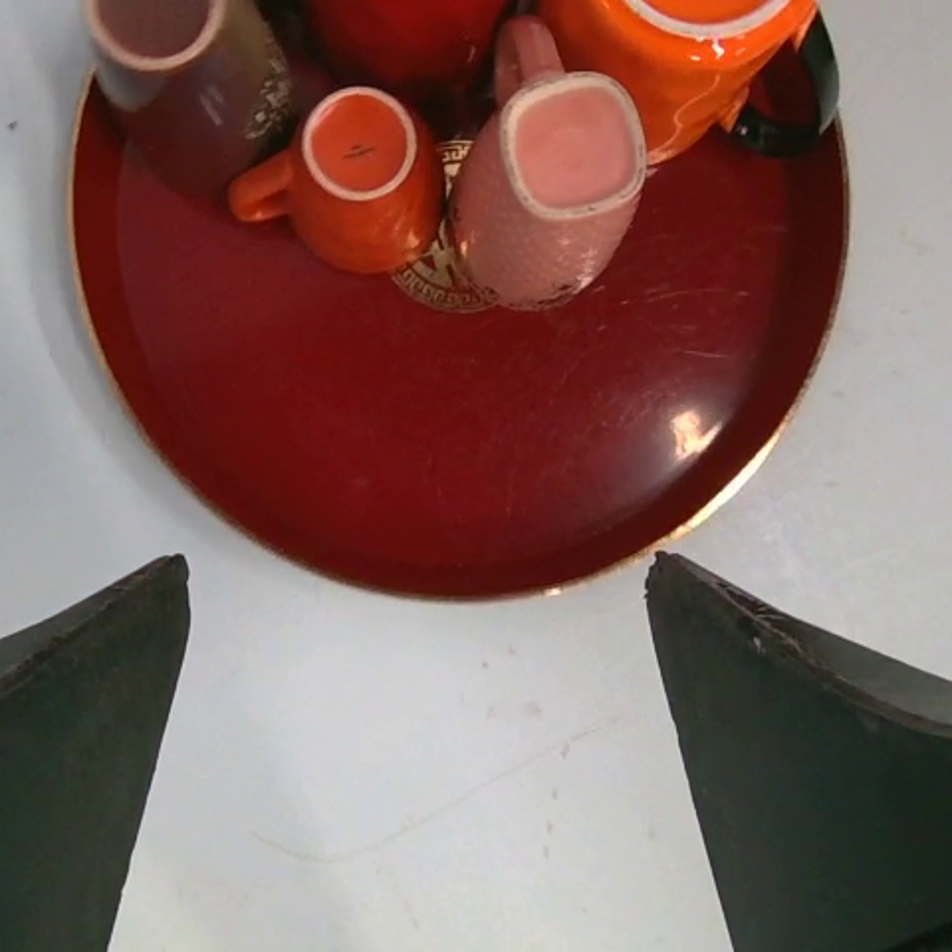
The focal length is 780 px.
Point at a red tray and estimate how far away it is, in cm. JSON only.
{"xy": [403, 445], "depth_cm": 32.0}
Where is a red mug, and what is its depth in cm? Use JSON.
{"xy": [425, 50], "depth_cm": 27.3}
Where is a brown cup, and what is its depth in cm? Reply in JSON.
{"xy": [191, 70], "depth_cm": 23.2}
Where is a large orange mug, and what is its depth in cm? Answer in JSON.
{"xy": [689, 58], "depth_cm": 23.5}
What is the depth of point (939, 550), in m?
0.328
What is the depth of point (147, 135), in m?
0.271
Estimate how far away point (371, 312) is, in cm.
31.8
